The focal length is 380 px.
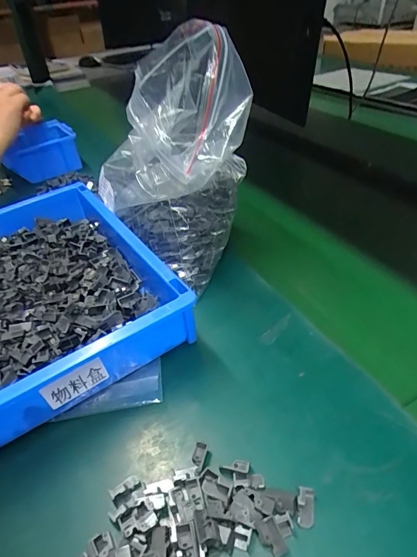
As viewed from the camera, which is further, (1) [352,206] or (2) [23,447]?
(1) [352,206]

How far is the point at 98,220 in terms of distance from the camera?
514mm

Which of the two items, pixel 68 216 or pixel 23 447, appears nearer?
pixel 23 447

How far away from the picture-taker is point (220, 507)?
9.74 inches

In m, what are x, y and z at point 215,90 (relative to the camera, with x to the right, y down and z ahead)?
(0.006, -0.170, 0.342)

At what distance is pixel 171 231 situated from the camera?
1.337 feet

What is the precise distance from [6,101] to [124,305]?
493 mm

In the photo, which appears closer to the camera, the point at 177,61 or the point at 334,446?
the point at 334,446

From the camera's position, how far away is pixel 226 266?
44.4cm

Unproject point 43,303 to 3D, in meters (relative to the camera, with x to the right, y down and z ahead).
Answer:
(-0.173, 0.026, 0.393)

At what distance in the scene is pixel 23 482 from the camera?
0.29 meters

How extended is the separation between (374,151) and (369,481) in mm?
561

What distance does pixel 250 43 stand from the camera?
1.939 ft

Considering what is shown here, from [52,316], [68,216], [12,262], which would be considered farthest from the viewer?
[68,216]

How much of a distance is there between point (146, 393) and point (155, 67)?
351 mm

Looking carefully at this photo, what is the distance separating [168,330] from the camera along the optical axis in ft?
1.06

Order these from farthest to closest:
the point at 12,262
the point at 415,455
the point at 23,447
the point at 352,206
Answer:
the point at 352,206
the point at 12,262
the point at 23,447
the point at 415,455

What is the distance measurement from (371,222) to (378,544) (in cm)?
56.5

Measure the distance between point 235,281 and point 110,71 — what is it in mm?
1431

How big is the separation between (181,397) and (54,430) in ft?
0.35

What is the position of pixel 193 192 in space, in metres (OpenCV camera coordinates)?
(-0.016, -0.092, 0.401)

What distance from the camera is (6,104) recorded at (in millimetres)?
653

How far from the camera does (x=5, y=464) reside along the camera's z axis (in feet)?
0.98
